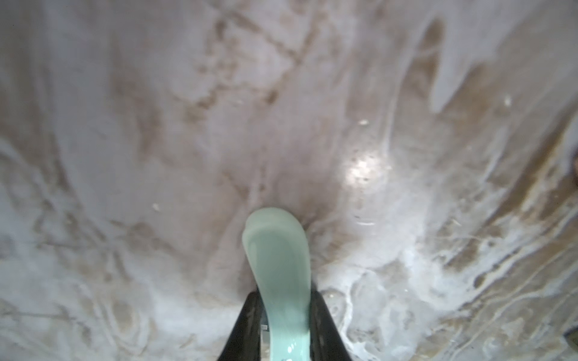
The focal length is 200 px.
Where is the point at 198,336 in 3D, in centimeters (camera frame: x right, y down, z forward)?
(-4.8, 7.7, 11.2)

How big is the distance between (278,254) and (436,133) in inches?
2.56

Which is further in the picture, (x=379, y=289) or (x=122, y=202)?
(x=379, y=289)

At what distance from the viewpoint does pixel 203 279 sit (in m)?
0.091

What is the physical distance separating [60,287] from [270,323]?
0.099 metres

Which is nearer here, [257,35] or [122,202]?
[257,35]

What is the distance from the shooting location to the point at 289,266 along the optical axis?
0.265 feet

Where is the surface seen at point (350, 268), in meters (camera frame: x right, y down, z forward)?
(0.028, 0.033, 0.088)

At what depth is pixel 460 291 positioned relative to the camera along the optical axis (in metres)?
0.094

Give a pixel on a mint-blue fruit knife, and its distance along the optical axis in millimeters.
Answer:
(278, 266), 81 millimeters

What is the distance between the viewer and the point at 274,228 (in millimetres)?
74

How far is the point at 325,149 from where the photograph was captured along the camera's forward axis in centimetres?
6.4

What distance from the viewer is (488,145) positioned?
0.206 feet

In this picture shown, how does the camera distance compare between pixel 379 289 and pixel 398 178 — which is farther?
pixel 379 289

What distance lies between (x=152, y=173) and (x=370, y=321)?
0.388 ft

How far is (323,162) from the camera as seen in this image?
0.216 ft

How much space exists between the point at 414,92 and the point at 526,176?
0.166ft

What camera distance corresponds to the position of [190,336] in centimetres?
11.2
